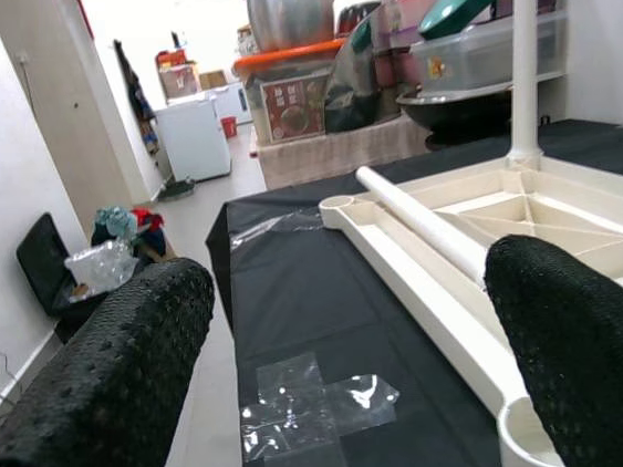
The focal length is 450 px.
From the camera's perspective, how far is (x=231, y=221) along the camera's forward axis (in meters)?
0.797

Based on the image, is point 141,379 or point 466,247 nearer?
point 141,379

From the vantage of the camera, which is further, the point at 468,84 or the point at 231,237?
the point at 468,84

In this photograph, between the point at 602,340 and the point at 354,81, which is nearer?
the point at 602,340

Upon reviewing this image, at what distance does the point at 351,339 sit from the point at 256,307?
0.454 ft

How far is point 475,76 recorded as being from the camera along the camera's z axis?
1.061 meters

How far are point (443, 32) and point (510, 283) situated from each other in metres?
1.176

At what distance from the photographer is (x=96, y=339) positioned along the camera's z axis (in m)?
0.068

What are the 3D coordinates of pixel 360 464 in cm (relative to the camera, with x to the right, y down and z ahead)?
(3.3, 15.6, 30.1)

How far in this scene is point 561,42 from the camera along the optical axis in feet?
3.384

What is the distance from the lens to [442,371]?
1.197 feet

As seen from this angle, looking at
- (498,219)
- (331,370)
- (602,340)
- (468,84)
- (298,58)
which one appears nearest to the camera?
(602,340)

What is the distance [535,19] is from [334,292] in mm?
527

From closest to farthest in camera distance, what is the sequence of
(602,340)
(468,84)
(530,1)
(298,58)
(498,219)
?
(602,340)
(498,219)
(530,1)
(468,84)
(298,58)

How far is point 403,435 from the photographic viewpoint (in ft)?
1.036

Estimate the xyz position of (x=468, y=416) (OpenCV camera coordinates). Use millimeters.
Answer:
(113, 131, 318)

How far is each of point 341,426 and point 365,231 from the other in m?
0.337

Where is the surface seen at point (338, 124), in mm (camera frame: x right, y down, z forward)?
(85, -345, 1417)

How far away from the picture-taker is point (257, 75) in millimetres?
1371

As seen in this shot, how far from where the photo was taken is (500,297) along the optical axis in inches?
3.64

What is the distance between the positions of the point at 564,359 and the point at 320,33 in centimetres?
146.8

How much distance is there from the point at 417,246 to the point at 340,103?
986mm

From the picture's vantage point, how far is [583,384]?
0.069m
